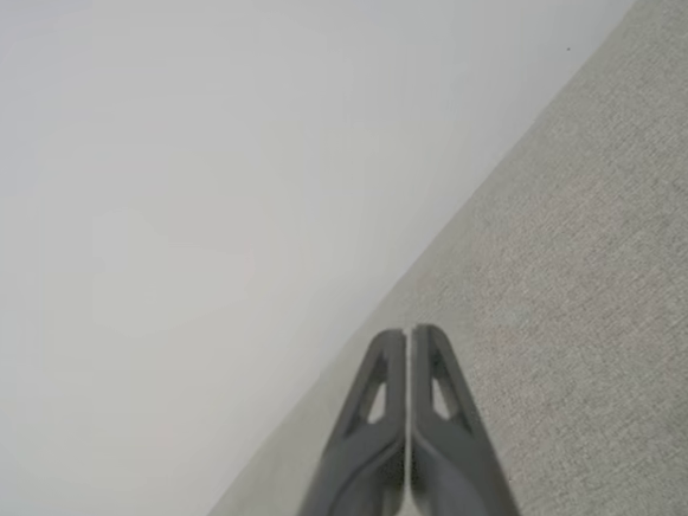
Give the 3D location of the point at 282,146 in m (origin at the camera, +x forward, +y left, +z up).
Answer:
(0.505, 0.052, 0.096)

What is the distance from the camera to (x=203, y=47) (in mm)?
463

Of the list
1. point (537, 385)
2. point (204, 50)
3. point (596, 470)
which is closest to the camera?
point (596, 470)

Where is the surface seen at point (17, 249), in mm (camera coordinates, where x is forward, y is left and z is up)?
(538, 286, 8)

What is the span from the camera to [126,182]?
0.512 meters

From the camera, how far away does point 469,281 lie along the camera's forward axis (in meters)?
0.353

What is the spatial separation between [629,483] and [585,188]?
15.2 centimetres

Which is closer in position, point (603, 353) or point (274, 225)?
point (603, 353)

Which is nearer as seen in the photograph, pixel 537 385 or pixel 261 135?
pixel 537 385

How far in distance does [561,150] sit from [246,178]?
281mm

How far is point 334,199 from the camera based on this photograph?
1.744 ft

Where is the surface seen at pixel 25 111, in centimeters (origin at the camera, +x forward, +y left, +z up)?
(47.1, 24.7, 11.4)

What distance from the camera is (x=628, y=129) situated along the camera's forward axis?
0.284 meters

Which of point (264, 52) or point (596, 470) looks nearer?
point (596, 470)

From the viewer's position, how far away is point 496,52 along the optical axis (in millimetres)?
482

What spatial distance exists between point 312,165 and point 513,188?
20.5 cm

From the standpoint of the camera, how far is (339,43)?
46.7 cm

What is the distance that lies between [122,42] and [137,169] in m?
0.104

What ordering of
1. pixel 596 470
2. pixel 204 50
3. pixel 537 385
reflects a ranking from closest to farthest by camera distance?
pixel 596 470 < pixel 537 385 < pixel 204 50

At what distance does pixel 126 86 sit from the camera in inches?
18.67

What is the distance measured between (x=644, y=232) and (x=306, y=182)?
331mm

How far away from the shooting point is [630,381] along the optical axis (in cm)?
21.1

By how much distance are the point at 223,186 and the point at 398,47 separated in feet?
0.626
